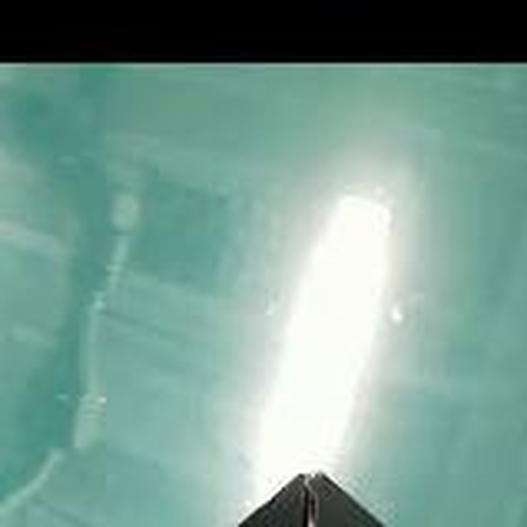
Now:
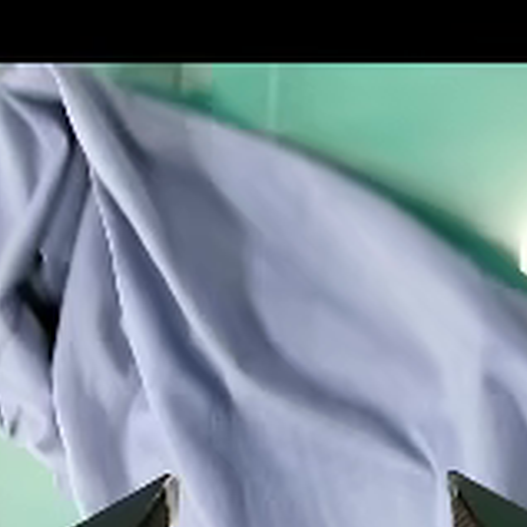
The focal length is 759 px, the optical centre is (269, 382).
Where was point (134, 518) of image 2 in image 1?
on the gripper
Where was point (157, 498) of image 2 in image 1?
on the gripper
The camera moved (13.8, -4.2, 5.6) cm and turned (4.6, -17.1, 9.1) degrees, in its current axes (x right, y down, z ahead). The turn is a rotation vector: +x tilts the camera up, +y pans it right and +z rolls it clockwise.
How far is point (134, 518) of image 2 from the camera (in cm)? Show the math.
Match in image 1: it moves with the camera, so can't triangulate
Depth by eye ≈ 14.1 cm
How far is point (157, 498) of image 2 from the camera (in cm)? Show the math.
Match in image 1: it moves with the camera, so can't triangulate
Depth by eye ≈ 15.2 cm
